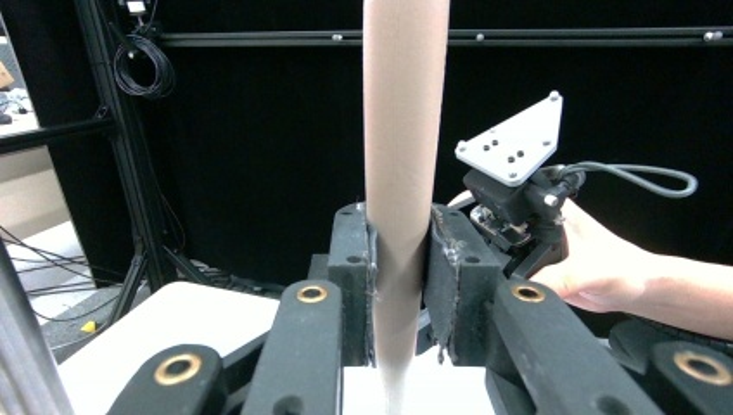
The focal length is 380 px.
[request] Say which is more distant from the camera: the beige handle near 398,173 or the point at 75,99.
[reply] point at 75,99
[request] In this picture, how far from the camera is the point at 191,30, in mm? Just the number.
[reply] 1167
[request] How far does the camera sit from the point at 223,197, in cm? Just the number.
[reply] 139.8
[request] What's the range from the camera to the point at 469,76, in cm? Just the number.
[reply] 100.2
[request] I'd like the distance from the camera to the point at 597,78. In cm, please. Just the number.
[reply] 92.8
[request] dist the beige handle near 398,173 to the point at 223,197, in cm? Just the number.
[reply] 141.9
